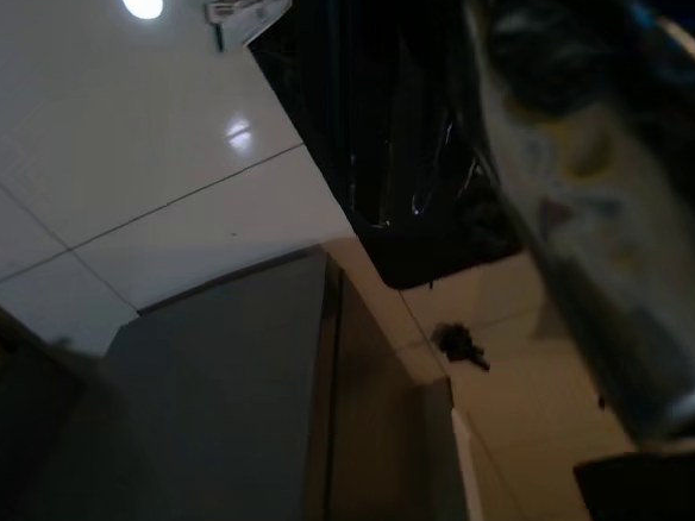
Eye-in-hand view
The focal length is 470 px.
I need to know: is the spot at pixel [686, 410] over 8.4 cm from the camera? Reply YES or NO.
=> NO.
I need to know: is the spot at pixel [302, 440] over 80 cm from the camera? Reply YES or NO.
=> NO.
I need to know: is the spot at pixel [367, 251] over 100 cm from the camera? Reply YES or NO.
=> NO.
